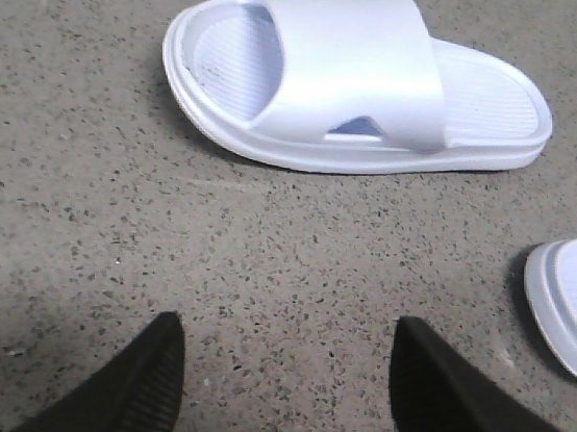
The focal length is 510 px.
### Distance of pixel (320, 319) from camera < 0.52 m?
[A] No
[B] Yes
[B]

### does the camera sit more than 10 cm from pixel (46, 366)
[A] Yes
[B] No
[A]

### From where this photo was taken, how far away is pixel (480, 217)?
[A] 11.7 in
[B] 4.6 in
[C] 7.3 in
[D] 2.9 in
[A]

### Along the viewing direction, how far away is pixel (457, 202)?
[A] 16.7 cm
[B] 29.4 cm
[B]

